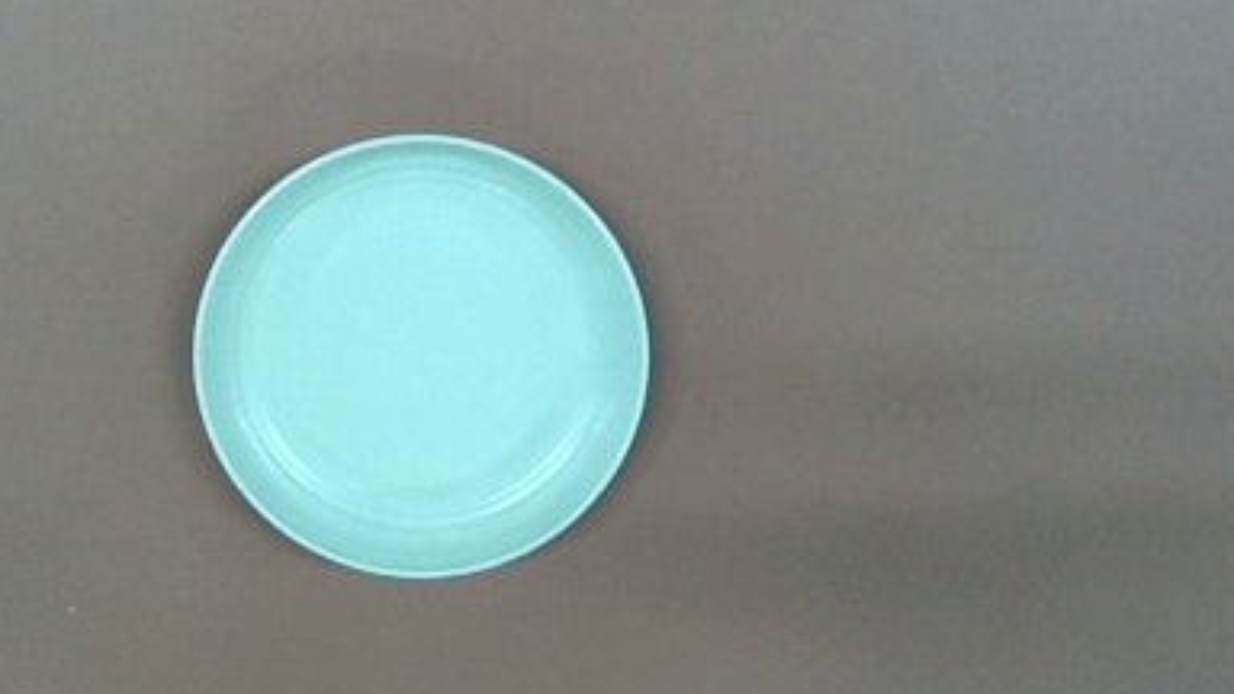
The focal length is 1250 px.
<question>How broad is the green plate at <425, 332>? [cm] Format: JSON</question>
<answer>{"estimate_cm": 19.8}</answer>
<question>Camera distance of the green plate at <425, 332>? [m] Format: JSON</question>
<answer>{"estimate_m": 0.562}</answer>
